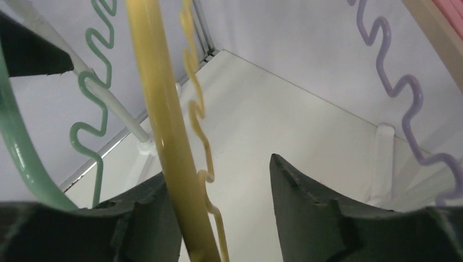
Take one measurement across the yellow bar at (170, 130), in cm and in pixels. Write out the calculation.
Physical span ≈ 1.1 cm
Endpoints: (154, 135), (185, 127)
Span in the image = sqrt((185 - 154)^2 + (135 - 127)^2) = 32 px
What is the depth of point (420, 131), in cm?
43.9
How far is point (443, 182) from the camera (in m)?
0.246
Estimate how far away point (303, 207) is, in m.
0.082
